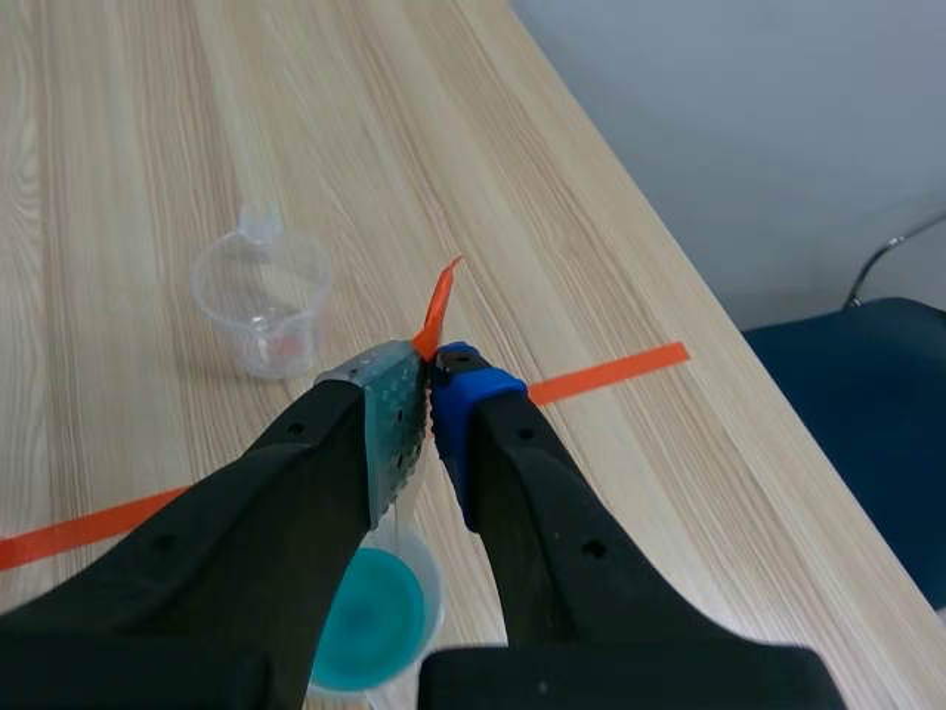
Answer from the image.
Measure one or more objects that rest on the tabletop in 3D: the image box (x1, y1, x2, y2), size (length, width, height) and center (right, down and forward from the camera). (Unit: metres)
clear plastic cup: [191, 206, 331, 379], [0.101, 0.086, 0.087], [-0.151, -0.039, 0.437] m

